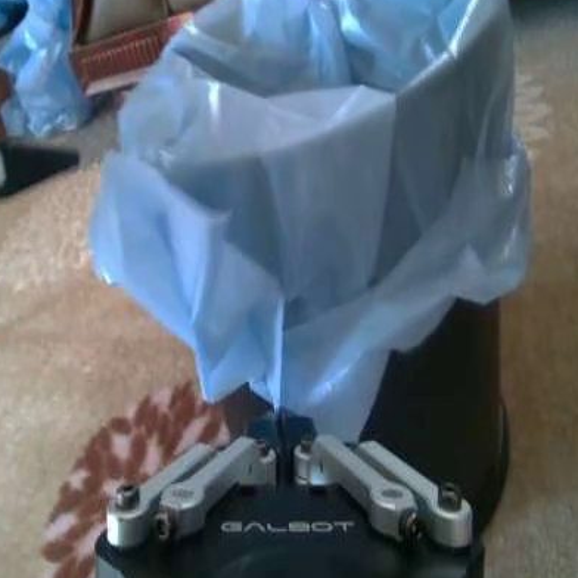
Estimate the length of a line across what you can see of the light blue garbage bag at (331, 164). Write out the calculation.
True size ≈ 23.9 cm
Endpoints: (194, 19), (458, 299)
Size in the image = √((458 − 194)² + (299 − 19)²) = 385 px
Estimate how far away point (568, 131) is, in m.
0.584
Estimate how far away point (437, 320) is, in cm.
22.4
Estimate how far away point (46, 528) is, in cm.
45.7
